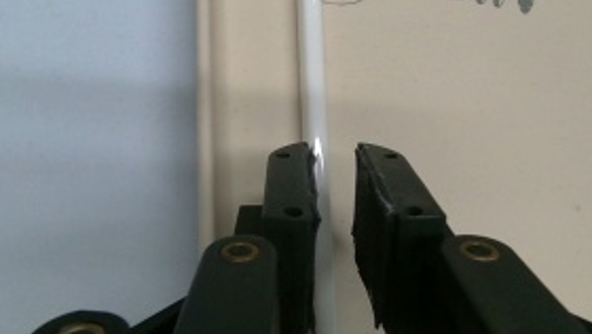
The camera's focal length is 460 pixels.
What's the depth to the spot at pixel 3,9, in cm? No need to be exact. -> Roughly 11 centimetres from the viewpoint.
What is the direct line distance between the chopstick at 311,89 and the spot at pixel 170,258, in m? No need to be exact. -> ~0.05 metres
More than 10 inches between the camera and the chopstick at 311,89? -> nope
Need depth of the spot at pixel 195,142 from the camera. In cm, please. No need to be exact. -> Depth: 11 centimetres.
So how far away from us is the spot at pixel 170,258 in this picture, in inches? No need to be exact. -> Somewhere near 4 inches.
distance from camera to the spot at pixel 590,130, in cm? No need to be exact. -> 16 centimetres, roughly.
